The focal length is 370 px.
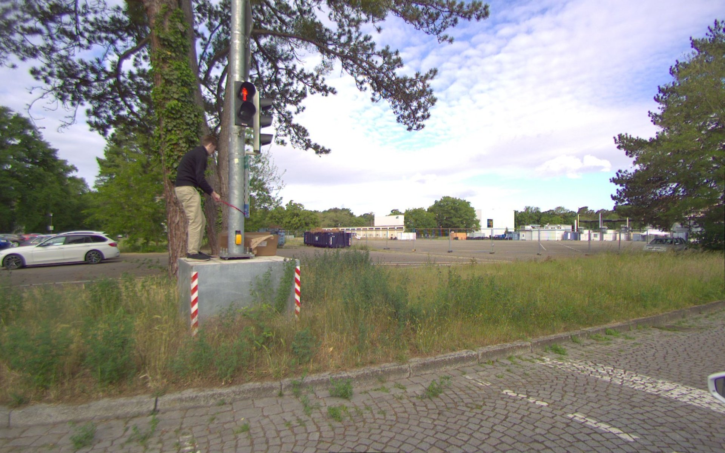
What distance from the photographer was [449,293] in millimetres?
6047

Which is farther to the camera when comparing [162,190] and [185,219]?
[162,190]

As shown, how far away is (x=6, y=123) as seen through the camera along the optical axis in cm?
7329

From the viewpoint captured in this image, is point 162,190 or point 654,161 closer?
point 162,190

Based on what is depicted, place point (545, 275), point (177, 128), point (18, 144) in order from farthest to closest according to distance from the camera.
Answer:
point (18, 144)
point (545, 275)
point (177, 128)

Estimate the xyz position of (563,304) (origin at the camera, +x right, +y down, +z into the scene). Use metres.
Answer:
(3.65, 1.33, 6.86)

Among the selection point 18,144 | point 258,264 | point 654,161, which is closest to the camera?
point 258,264

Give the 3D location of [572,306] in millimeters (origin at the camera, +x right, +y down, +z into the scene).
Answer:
(3824, 1376, 6871)

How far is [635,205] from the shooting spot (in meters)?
31.1

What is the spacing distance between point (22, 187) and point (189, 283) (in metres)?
98.3

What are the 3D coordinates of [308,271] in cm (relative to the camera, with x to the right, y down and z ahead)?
(-125, 90, 823)

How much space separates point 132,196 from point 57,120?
1490 centimetres

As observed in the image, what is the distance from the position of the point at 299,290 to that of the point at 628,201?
114 ft

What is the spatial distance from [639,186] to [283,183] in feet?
98.1

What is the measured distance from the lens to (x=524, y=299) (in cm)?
682

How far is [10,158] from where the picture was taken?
73.4m

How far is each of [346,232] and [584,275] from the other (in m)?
29.2

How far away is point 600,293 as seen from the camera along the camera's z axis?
800 cm

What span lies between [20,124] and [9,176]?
472 inches

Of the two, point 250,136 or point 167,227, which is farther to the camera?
point 167,227

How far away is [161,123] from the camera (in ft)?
24.3

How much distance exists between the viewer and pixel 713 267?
34.8 ft

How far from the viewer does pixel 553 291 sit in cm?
790
